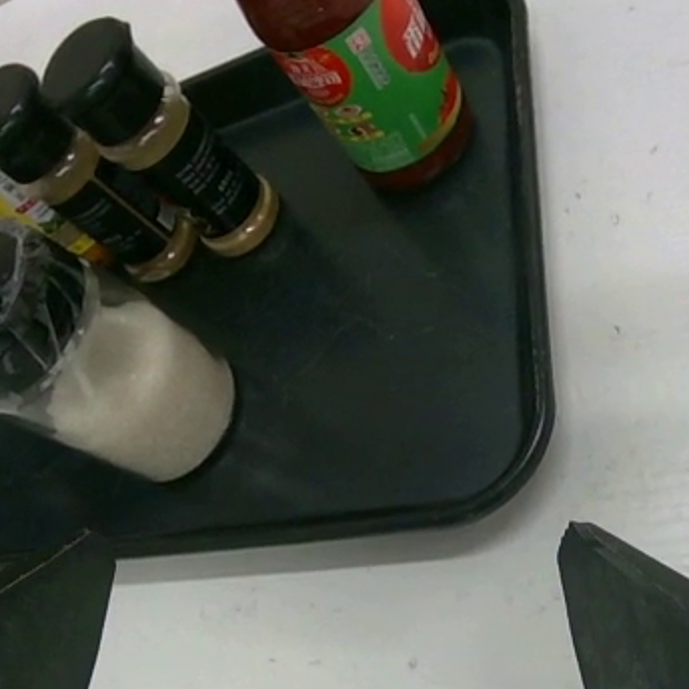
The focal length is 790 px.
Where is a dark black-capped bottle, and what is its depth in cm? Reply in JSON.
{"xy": [101, 81], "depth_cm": 27.3}
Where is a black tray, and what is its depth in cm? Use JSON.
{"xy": [381, 335], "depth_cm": 30.9}
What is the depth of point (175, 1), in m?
0.464
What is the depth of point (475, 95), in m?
0.330
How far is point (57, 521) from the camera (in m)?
0.357
